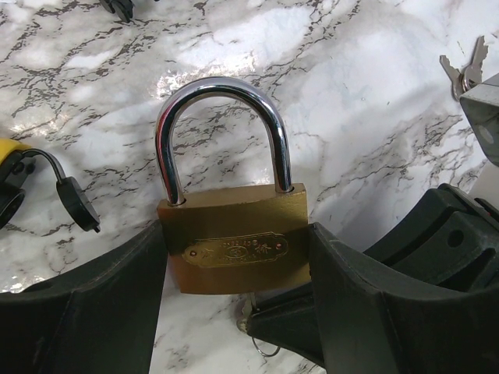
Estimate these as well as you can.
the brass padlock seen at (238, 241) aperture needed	54 mm
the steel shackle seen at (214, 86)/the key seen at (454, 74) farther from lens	The key
